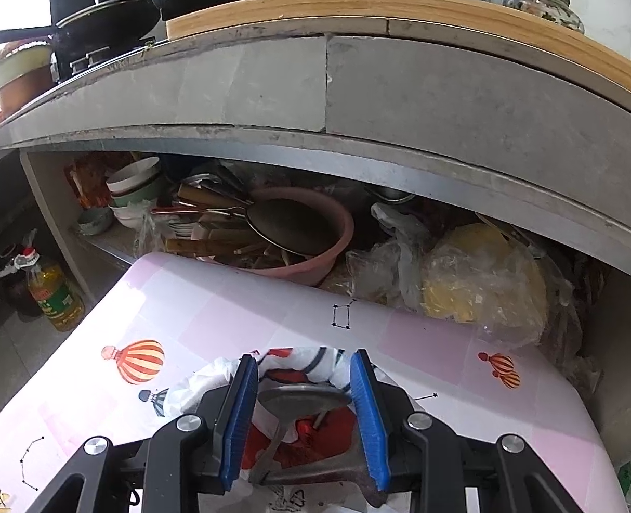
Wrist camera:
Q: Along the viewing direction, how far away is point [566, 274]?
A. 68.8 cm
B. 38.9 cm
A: B
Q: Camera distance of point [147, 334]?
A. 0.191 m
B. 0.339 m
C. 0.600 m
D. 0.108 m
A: B
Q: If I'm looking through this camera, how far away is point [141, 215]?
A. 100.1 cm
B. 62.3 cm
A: B
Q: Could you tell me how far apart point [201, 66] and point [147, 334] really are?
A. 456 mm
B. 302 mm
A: B
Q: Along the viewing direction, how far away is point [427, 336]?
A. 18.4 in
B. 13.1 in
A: B
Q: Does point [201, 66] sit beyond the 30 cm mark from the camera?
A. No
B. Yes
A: A
